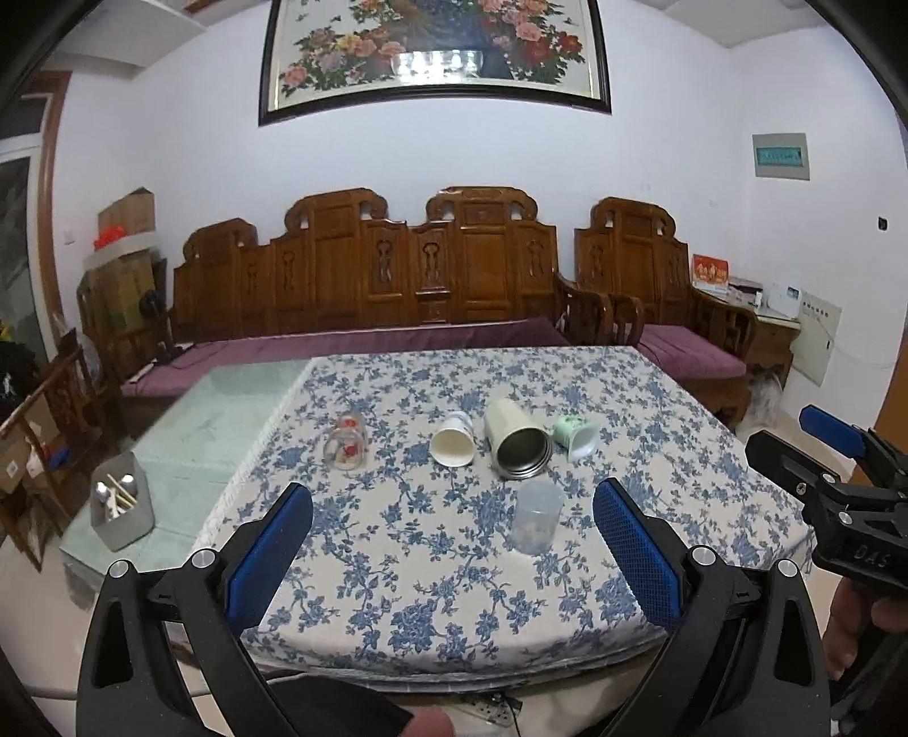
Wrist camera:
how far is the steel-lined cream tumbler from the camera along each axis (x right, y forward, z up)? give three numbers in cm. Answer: (10.1, 54.0, -9.6)
